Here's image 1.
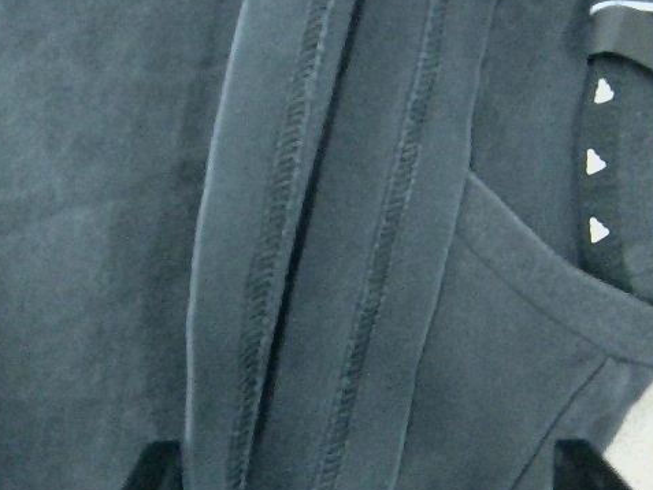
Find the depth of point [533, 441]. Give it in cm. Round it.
16

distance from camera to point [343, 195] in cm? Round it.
17

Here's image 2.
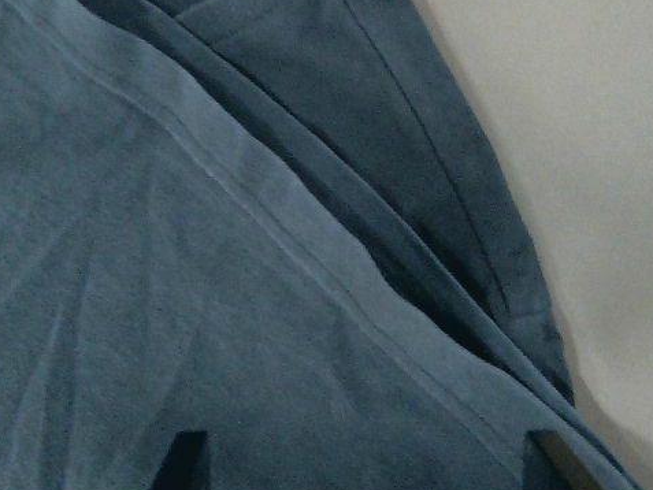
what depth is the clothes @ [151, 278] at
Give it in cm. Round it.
20

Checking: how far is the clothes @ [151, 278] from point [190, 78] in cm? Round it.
7

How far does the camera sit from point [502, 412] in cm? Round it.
17

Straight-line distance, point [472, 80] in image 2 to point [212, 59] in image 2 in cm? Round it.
8

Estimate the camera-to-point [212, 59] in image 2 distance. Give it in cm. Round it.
20

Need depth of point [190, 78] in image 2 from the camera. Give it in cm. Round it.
20

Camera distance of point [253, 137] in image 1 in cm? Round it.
16

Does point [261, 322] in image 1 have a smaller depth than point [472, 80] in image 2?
yes

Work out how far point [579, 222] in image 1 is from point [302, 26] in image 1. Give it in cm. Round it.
9

